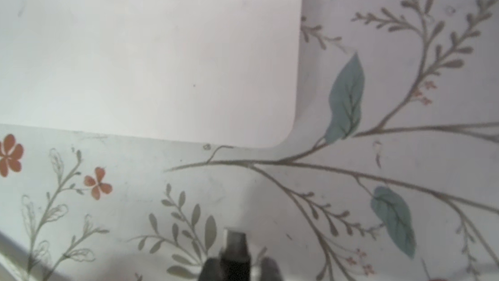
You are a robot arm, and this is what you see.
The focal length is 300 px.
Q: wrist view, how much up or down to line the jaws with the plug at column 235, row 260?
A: 0.2 centimeters up
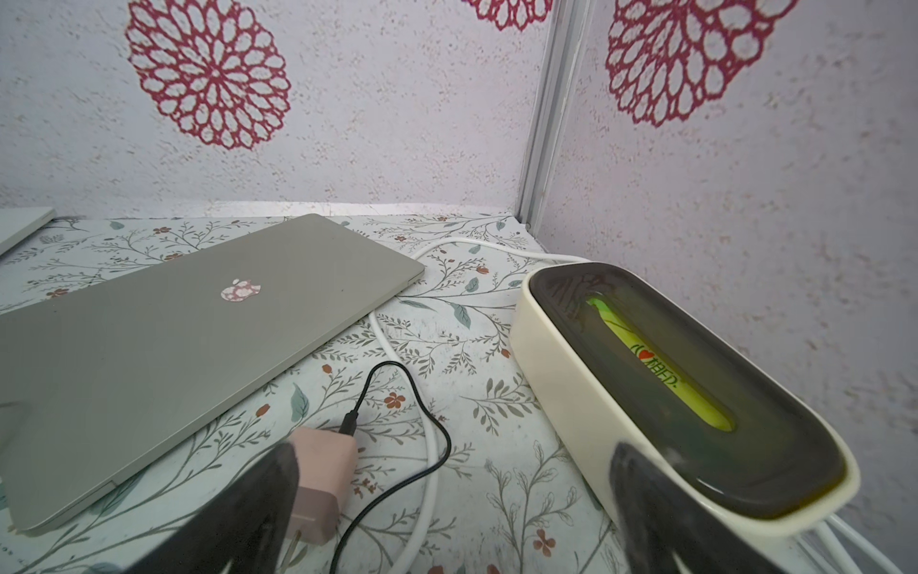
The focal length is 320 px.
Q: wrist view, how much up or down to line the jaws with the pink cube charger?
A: 7.9 centimeters down
